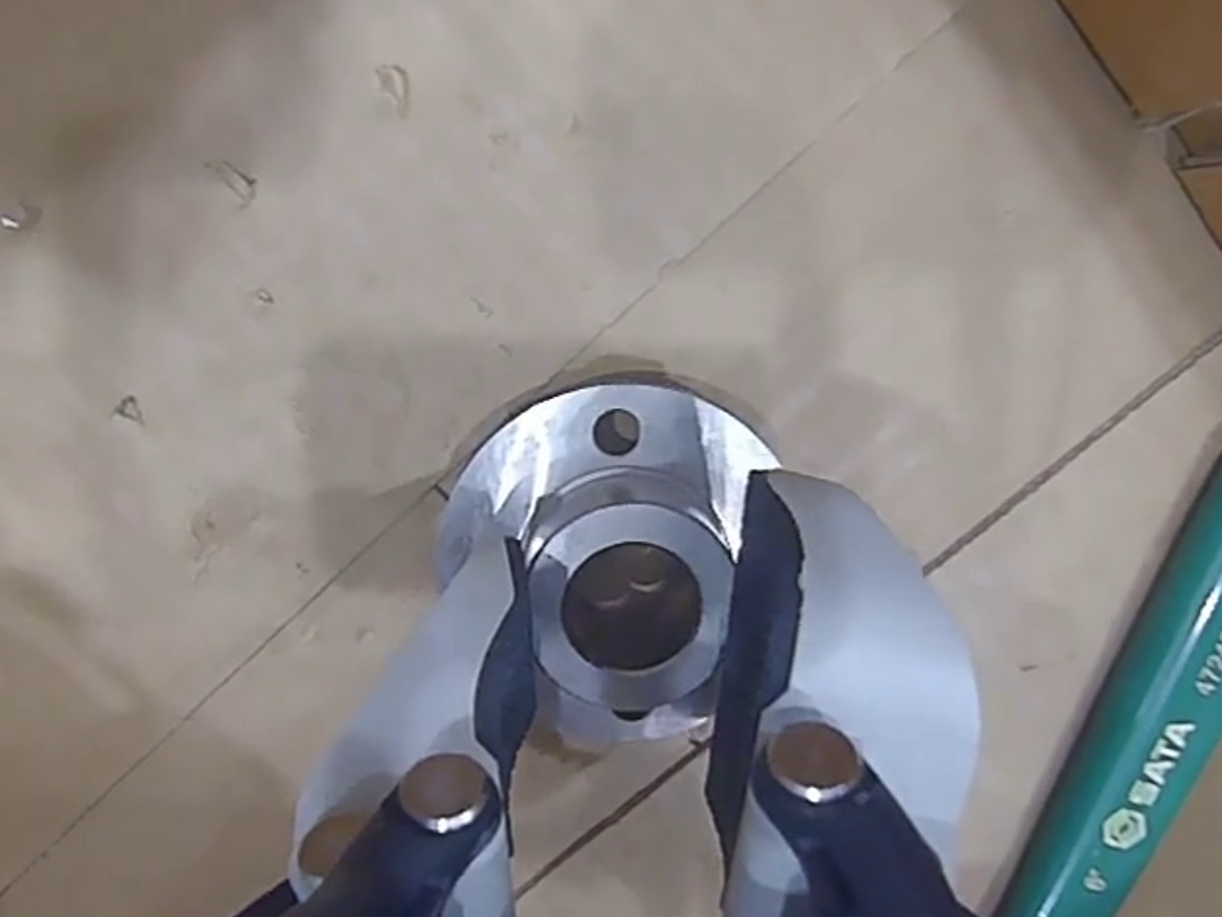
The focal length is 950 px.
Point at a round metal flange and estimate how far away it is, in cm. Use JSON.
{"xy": [616, 483], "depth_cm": 13.4}
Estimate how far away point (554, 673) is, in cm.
13.8
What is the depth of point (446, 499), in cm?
13.9
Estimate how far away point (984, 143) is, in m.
0.131
